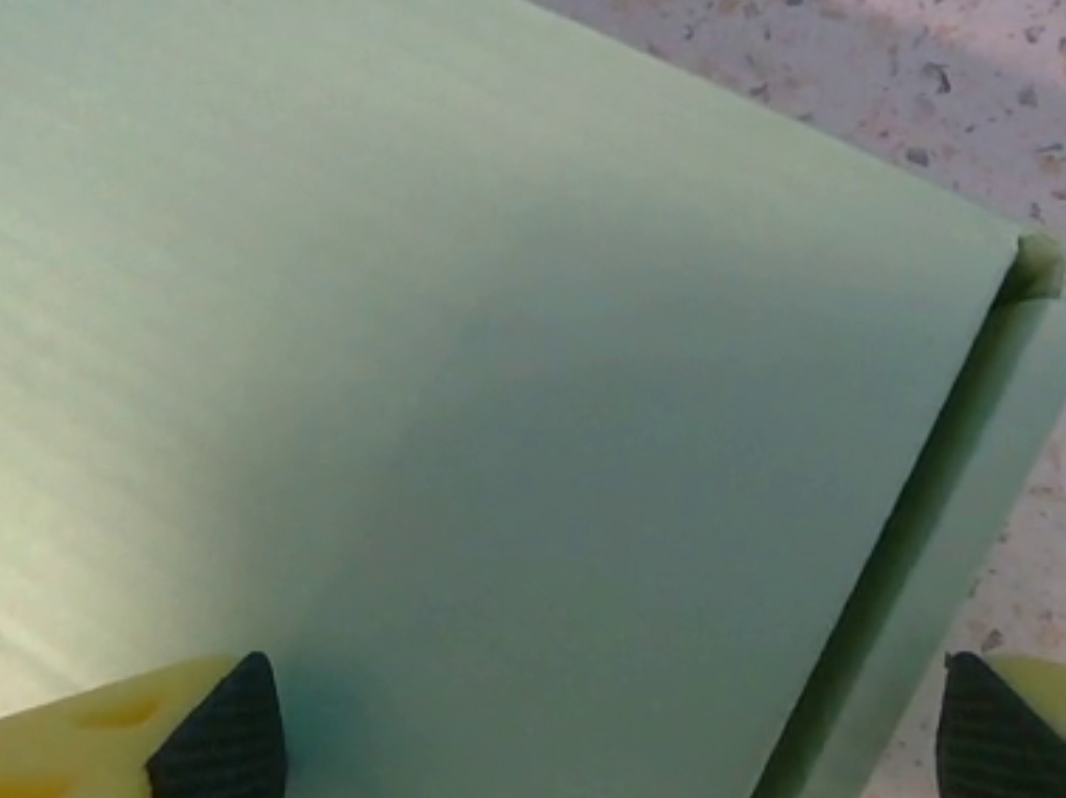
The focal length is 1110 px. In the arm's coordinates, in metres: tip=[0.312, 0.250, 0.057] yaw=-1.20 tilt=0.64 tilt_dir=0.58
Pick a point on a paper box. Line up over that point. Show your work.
Paper box: at (190, 277)
Going straight down, the gripper lands at: (623, 694)
Error right in the picture ~ -0.045 m
Error up in the picture ~ 0.040 m
Picture right, in the arm's axes = (cos(yaw), sin(yaw)) = (cos(-1.20), sin(-1.20)) = (0.362, -0.932)
Picture up, in the arm's axes = (-sin(yaw), cos(yaw)) = (0.932, 0.362)
Move = error right * picture right + error up * picture up = -0.045 * (0.362, -0.932) + 0.040 * (0.932, 0.362) = (0.021, 0.056) m
Target = tip + move = (0.312, 0.250) + (0.021, 0.056) = (0.333, 0.306) m
Distance to move = sqrt(0.021**2 + 0.056**2) = 0.060 m
Lined up before moving (within 0.02 m)? 0.060 >= 0.02, so no
